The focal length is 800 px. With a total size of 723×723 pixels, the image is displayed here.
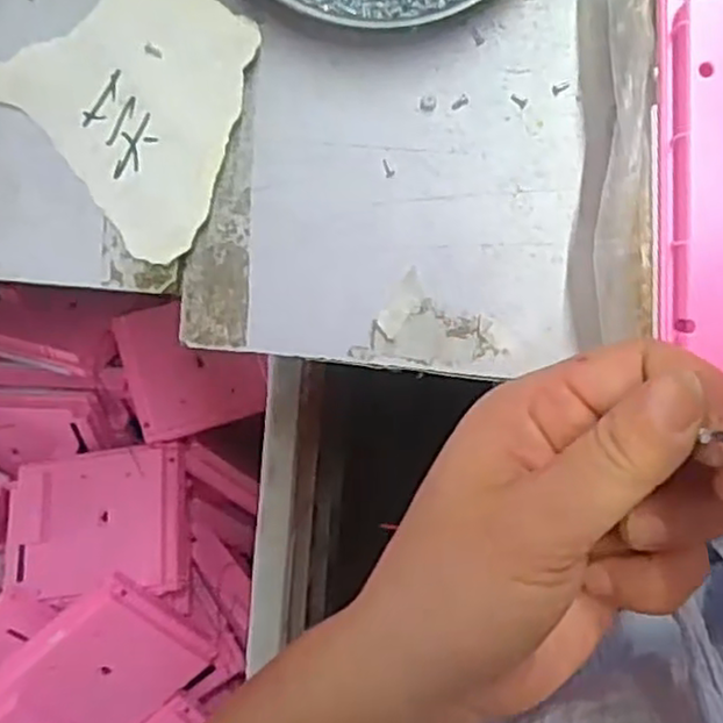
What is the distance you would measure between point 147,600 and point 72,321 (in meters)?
0.265

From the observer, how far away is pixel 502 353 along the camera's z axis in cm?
31.0

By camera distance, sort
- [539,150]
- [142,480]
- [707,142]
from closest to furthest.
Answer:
[707,142] → [539,150] → [142,480]

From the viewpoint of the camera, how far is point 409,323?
313 mm

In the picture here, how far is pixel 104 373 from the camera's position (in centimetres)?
79.0

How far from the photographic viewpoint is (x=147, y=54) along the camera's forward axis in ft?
0.999

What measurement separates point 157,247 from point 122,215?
0.018 meters

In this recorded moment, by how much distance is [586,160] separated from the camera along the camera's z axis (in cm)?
29.8

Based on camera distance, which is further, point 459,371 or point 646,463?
point 459,371

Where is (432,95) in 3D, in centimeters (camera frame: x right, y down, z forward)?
(2.8, -10.3, 30.2)

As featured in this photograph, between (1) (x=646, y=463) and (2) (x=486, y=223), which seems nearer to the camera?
(1) (x=646, y=463)

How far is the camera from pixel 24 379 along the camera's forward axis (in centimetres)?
79.3

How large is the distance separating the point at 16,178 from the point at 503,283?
0.193 metres

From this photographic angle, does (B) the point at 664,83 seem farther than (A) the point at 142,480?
No

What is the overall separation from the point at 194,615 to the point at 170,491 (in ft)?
0.442

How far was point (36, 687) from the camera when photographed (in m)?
0.679

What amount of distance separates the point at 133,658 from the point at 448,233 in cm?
56.1

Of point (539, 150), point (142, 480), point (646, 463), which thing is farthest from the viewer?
point (142, 480)

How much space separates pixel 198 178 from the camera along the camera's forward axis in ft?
1.015

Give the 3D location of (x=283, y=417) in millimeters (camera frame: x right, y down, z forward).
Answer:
(-55, 40, 586)

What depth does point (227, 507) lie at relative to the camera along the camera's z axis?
0.803m

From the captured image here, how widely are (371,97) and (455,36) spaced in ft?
0.130

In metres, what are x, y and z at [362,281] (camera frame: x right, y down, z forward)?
(0.001, -0.032, 0.313)
